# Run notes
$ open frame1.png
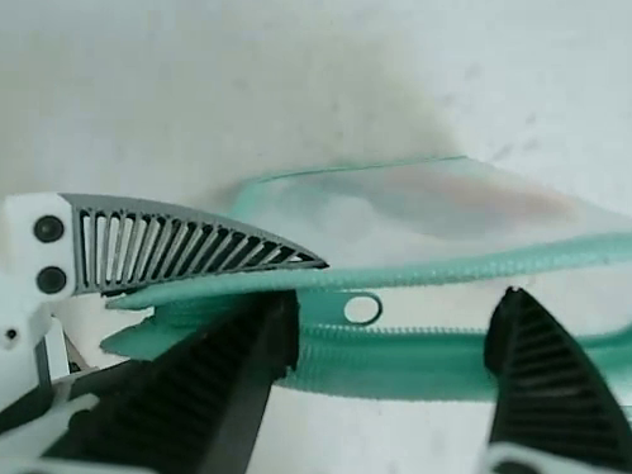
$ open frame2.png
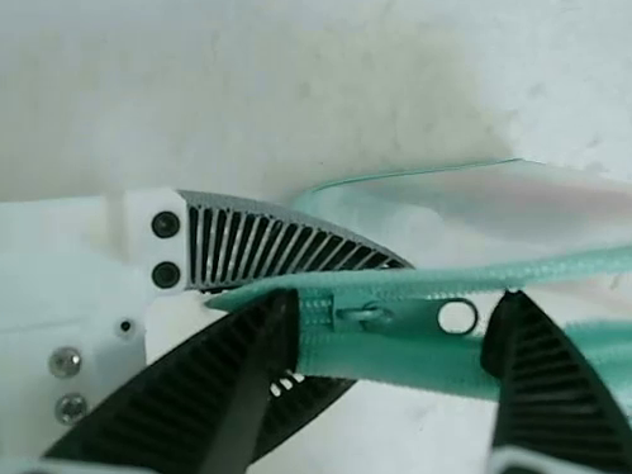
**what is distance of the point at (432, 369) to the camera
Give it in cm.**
Approximately 13.2 cm

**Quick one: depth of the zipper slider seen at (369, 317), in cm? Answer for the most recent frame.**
Approximately 13.7 cm

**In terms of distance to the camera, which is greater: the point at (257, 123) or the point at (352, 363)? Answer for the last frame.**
The point at (257, 123)

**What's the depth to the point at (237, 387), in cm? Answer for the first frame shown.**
Approximately 10.0 cm

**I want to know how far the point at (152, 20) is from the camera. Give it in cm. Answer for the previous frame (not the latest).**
Approximately 28.8 cm

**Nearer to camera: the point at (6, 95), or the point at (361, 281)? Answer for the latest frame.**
The point at (361, 281)

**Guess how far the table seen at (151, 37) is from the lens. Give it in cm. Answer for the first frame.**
Approximately 28.9 cm

